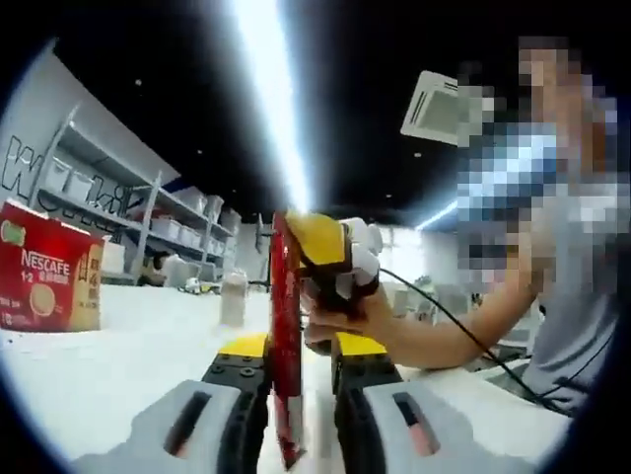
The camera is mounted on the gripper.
How far is pixel (158, 207) from pixel (156, 378)? Answer in m. Roughly is fine. Answer: 3.2 m
Give the depth of pixel (318, 139) relative to the camera. Answer in m. Roughly is fine. Answer: 2.4 m
At what distance from the camera does pixel (437, 268) appear? Answer in m. Roughly is fine. Answer: 4.3 m
For pixel (402, 210) and pixel (156, 378), how much farther from the camera is the first? Answer in m. Roughly is fine. Answer: 4.0 m
closer to camera: pixel (424, 114) or pixel (368, 174)? Answer: pixel (424, 114)
From where this photo was taken, how far away is pixel (158, 207)? Answer in m. Roughly is fine. Answer: 2.5 m
